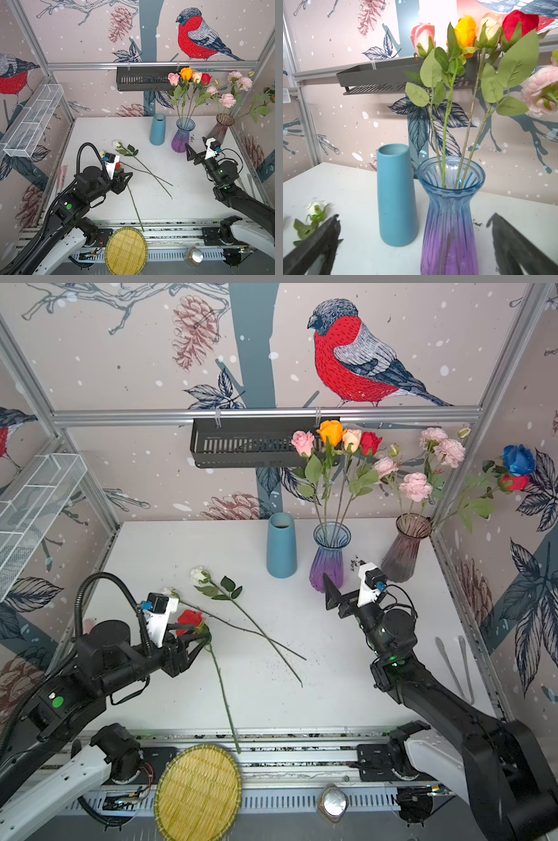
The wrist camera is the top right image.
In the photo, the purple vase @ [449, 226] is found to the right of the gripper.
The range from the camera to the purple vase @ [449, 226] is 22.5 cm.
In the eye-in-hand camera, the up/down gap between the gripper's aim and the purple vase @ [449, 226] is 12.5 cm down.
